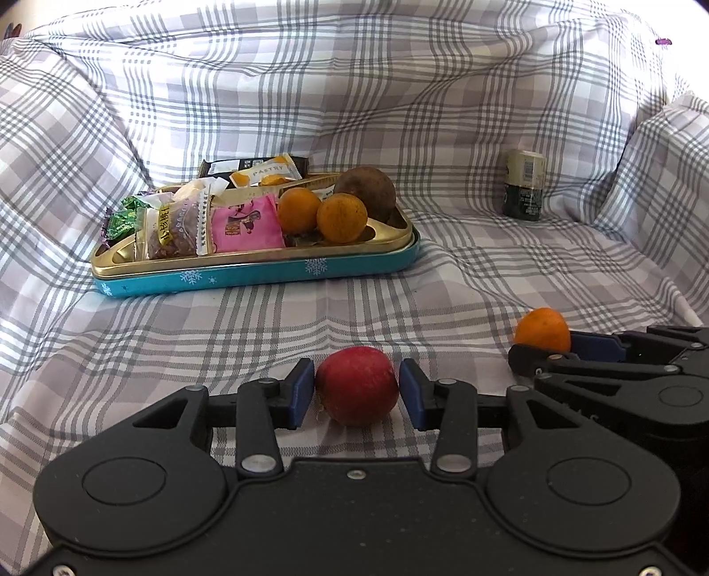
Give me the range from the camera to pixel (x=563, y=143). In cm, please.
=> 36.4 cm
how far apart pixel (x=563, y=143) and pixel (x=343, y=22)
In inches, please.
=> 13.1 in
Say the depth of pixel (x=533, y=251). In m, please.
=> 0.319 m
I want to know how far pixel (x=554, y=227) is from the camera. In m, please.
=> 0.379 m
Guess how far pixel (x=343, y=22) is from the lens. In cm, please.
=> 30.8 cm
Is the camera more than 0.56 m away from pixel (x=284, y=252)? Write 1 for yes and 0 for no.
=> 0
